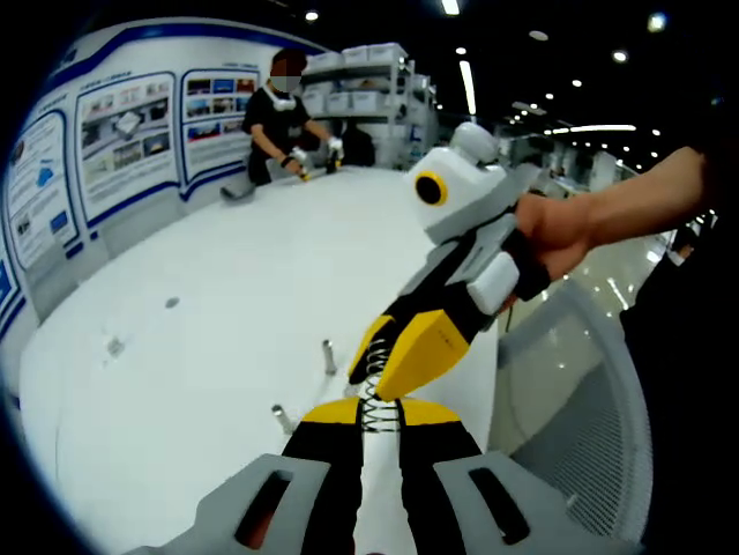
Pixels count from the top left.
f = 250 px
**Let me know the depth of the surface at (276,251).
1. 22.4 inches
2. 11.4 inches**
1.

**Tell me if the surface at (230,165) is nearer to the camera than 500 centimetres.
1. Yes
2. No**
1.

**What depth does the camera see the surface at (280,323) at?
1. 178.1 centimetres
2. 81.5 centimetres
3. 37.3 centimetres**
3.

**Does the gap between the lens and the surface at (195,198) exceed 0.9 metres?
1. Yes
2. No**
1.

